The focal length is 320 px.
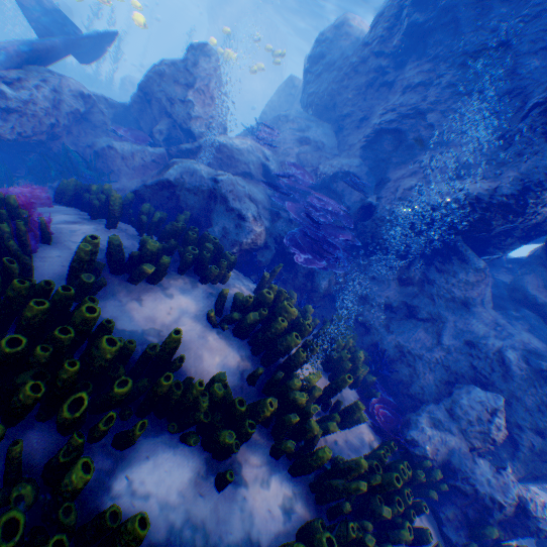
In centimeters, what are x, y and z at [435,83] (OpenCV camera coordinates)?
(395, -464, 748)

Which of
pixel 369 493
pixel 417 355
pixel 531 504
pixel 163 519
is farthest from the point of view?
pixel 417 355

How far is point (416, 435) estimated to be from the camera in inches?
194

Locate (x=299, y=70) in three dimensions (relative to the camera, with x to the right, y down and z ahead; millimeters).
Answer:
(4991, -38797, 59433)

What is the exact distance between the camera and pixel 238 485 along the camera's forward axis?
3.27 meters

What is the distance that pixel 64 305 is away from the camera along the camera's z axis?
2.96 meters

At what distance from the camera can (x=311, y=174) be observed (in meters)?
9.46

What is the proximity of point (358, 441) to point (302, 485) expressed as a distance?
1357 millimetres

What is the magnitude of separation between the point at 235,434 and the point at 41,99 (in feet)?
28.8

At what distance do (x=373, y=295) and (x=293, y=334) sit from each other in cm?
342

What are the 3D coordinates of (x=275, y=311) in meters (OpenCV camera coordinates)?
(0.03, 0.51, 4.49)

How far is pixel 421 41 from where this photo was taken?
8093 millimetres

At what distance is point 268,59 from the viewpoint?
38.1m

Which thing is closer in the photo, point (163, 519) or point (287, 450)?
point (163, 519)

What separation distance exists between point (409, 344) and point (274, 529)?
4362 mm

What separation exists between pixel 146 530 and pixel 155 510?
710 millimetres

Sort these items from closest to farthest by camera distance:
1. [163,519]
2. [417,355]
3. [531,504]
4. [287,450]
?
[163,519]
[287,450]
[531,504]
[417,355]

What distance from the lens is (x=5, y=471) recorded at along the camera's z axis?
2.35m

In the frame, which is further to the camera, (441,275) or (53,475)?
(441,275)

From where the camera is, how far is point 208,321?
14.8ft

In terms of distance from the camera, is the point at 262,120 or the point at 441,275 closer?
the point at 441,275

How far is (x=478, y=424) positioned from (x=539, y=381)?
144 cm

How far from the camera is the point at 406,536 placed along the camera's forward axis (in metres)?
3.47
